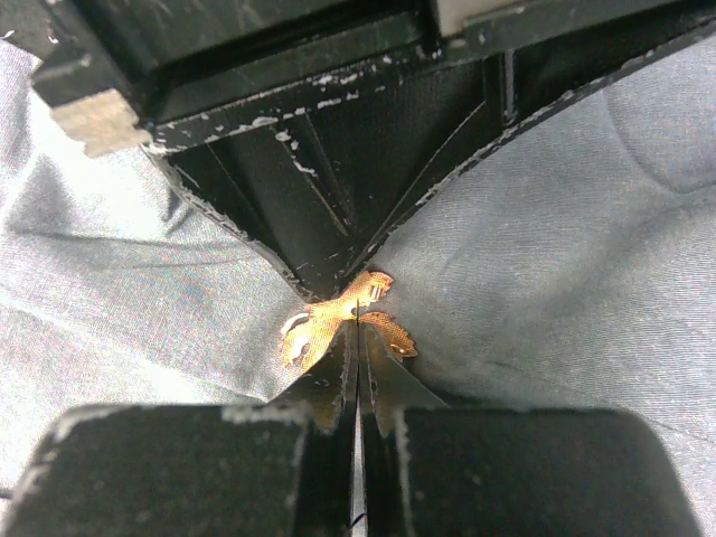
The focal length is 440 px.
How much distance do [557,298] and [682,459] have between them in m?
0.050

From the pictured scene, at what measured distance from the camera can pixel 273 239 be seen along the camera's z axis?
0.109 metres

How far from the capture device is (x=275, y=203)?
0.099 meters

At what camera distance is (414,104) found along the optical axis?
8.5 cm

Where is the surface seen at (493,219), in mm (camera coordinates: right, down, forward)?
(45, -18, 150)

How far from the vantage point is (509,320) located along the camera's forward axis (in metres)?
0.141

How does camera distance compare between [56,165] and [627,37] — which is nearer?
[627,37]

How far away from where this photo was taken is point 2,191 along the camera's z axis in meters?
0.133

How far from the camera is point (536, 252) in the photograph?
150 millimetres

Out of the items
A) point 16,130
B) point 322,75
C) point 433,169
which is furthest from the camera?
point 16,130

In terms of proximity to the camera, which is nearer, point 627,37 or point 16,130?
point 627,37

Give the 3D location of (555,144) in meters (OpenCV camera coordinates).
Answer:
(0.065, -0.043, 0.147)

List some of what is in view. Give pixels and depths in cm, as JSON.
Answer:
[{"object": "black wedge", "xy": [337, 168], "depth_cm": 9.4}, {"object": "brooch", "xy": [337, 319], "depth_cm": 14.8}]

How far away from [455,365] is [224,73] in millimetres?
115

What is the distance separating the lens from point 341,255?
118 millimetres

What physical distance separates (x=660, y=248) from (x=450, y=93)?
0.243 ft

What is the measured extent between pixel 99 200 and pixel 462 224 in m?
0.118

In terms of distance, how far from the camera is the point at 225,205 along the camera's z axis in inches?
3.56
